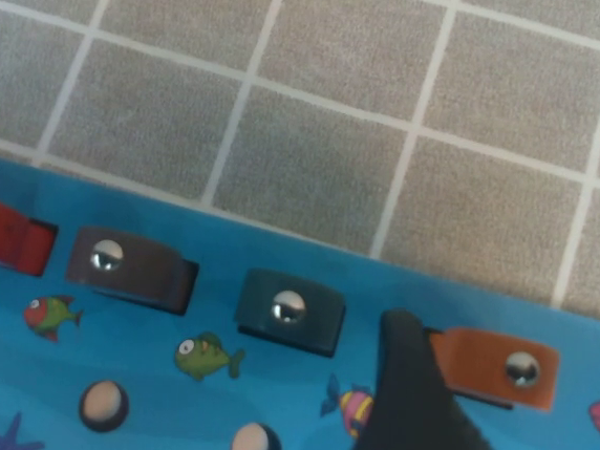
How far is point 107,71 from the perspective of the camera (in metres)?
0.184

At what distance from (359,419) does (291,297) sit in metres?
0.048

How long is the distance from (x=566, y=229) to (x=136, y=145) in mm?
121

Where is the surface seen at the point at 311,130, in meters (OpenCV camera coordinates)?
(0.003, -0.027, 0.181)

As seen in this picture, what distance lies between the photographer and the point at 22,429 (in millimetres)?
158

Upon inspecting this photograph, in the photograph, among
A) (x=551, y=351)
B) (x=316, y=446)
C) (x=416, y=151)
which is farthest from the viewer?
(x=416, y=151)

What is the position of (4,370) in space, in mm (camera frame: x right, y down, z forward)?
(-75, 37, 160)

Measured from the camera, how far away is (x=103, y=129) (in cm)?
18.1

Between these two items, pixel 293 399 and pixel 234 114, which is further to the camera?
pixel 234 114

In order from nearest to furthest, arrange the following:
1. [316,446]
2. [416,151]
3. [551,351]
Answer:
[551,351] < [316,446] < [416,151]

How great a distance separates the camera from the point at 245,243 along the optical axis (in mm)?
167

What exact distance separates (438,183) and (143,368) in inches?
3.69

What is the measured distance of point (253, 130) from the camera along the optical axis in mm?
181

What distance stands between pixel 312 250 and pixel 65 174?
73 millimetres

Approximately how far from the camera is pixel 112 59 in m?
0.185

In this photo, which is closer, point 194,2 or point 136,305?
point 136,305

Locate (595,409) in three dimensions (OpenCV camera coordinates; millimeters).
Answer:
(74, 46, 162)

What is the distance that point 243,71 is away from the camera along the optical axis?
184 millimetres

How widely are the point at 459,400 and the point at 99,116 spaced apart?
0.453 feet

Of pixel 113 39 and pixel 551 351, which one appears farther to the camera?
pixel 113 39

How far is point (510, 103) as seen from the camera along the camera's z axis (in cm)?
18.2

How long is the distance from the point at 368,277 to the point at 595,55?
0.092 metres

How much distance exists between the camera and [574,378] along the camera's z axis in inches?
6.43
